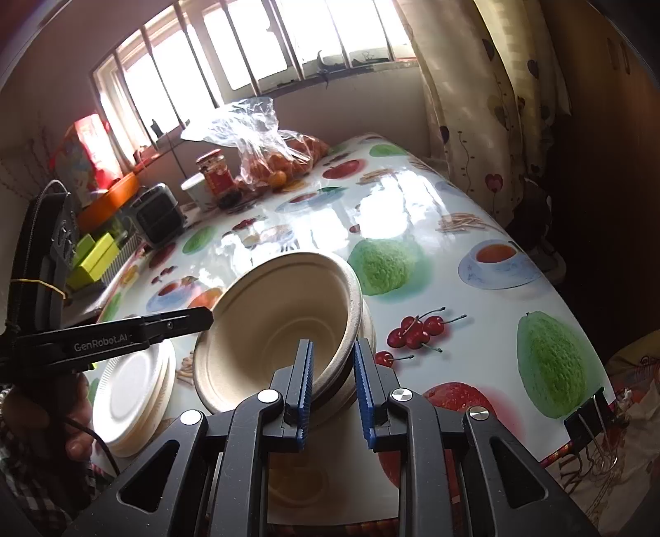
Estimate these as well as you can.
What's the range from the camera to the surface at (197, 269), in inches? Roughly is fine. 15 inches
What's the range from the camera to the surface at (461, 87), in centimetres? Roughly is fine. 35 centimetres
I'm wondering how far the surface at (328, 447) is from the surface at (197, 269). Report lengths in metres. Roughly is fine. 0.34 metres
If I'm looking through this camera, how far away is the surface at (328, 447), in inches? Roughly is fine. 6 inches
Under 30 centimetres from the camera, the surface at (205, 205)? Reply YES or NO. NO
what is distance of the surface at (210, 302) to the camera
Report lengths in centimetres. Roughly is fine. 31 centimetres
